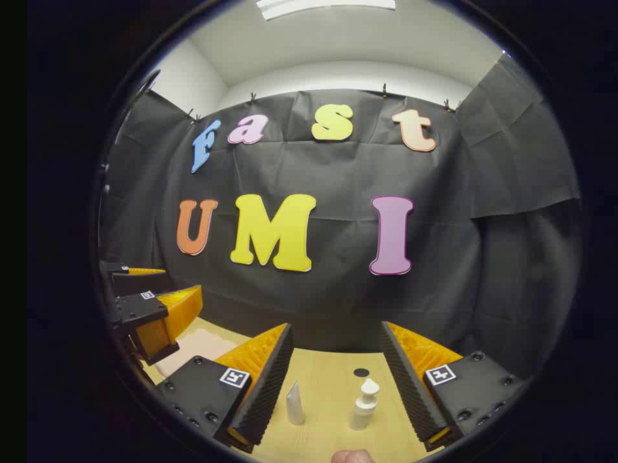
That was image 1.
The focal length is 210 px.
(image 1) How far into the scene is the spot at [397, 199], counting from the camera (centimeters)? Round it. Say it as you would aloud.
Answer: Seventy-seven centimetres
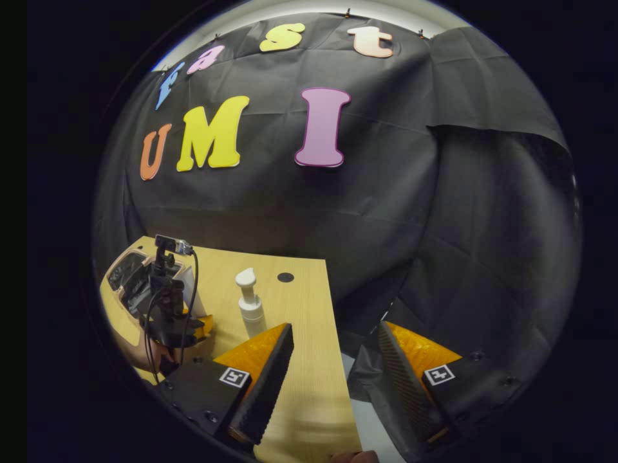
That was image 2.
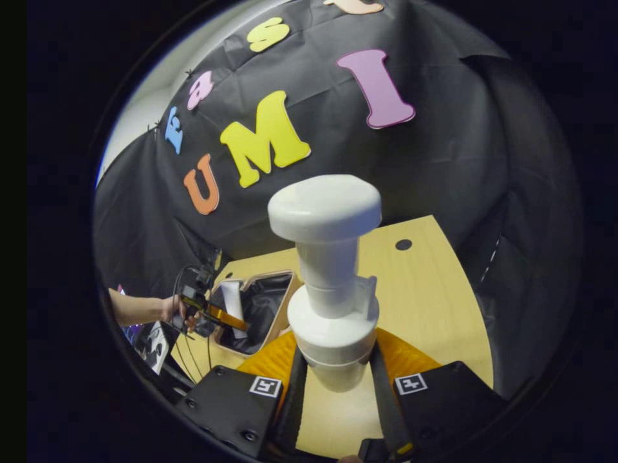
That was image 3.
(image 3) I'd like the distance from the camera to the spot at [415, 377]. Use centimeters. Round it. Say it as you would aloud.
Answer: Six centimetres
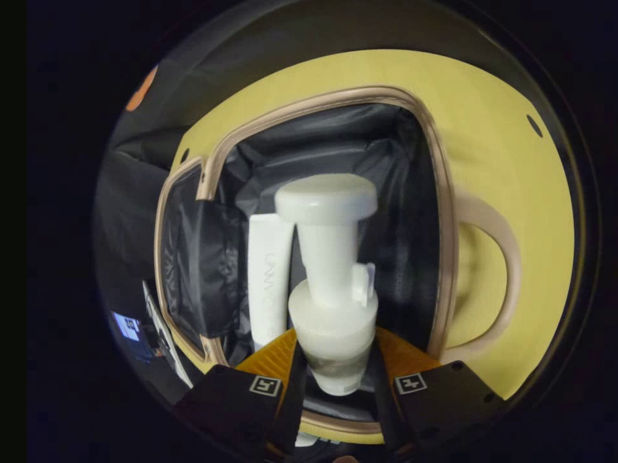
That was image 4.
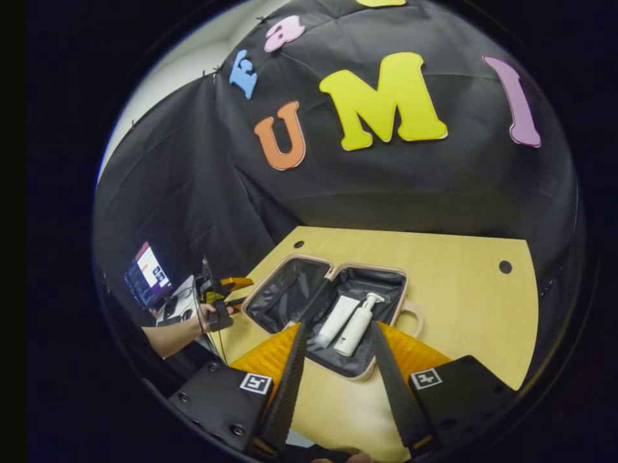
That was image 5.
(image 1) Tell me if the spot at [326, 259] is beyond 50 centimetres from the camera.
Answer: Yes
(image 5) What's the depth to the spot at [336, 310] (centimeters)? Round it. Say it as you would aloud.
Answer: Fifty centimetres
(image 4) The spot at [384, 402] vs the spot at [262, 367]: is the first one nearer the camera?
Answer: Yes
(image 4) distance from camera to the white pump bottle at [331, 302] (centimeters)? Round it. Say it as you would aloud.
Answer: Eight centimetres
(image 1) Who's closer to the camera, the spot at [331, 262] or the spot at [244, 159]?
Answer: The spot at [331, 262]
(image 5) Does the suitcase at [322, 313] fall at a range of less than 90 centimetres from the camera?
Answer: Yes
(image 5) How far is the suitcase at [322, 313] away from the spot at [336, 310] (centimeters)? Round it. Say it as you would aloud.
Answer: Six centimetres
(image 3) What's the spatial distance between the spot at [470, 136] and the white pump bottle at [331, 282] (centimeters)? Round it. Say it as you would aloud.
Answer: Eighty-three centimetres
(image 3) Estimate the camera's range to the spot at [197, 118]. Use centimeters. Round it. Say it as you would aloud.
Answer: Seventy-three centimetres
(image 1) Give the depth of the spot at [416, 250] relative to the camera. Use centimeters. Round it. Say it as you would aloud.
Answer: Seventy-five centimetres
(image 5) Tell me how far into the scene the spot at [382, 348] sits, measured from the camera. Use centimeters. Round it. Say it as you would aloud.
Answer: Ten centimetres
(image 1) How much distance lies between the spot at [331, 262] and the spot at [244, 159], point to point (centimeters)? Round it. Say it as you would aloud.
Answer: Seventy-one centimetres
